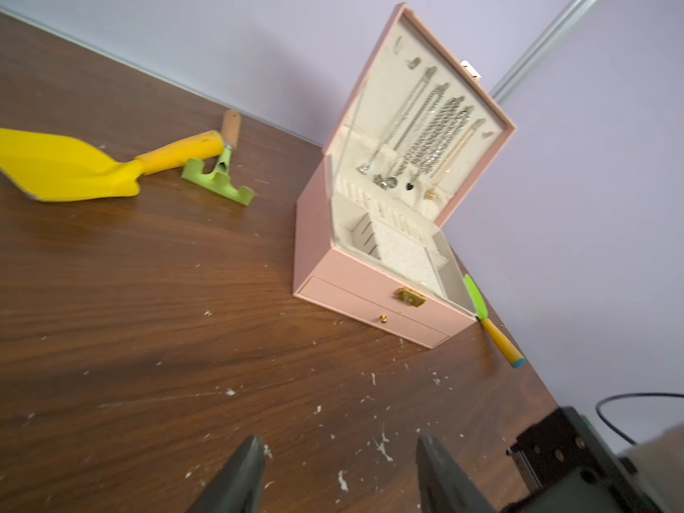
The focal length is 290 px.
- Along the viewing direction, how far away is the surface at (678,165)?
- Estimated at 0.517 m.
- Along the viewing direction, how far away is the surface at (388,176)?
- Estimated at 0.452 m.
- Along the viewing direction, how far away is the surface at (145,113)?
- Estimated at 0.344 m.
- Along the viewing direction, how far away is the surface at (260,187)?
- Estimated at 0.390 m.
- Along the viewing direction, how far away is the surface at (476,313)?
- Estimated at 0.354 m.
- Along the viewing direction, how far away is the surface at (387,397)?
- Estimated at 0.299 m.
